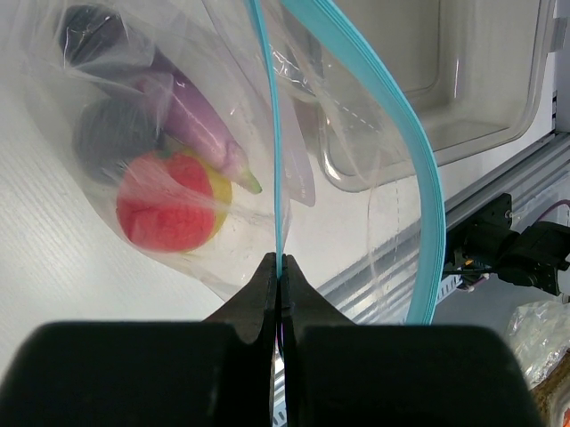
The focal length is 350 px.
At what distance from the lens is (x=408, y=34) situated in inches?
15.70

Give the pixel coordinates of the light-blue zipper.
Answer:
(277,133)

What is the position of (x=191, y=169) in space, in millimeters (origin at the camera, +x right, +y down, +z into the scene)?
(-77, -39, 285)

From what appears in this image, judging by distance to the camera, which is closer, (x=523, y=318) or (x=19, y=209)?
(x=19, y=209)

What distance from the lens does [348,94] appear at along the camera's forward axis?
1.240ft

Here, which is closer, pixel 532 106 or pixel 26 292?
pixel 26 292

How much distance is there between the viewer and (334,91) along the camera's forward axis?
14.55 inches

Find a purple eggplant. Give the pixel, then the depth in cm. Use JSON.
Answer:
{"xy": [198, 118], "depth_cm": 29.3}

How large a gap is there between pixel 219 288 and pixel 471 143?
317 millimetres

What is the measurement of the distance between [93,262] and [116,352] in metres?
0.325

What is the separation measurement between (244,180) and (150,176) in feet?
0.288

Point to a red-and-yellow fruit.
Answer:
[170,200]

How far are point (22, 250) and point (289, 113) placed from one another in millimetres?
266

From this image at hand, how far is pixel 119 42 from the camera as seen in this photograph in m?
0.268

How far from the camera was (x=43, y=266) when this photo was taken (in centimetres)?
29.3

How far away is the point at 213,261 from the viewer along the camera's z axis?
361mm

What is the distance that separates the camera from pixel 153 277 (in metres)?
0.343

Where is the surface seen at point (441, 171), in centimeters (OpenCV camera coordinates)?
(22.1, -6.5, 49.3)

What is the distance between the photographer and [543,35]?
14.48 inches

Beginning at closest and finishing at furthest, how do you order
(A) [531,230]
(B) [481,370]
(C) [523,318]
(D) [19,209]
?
(B) [481,370], (D) [19,209], (A) [531,230], (C) [523,318]
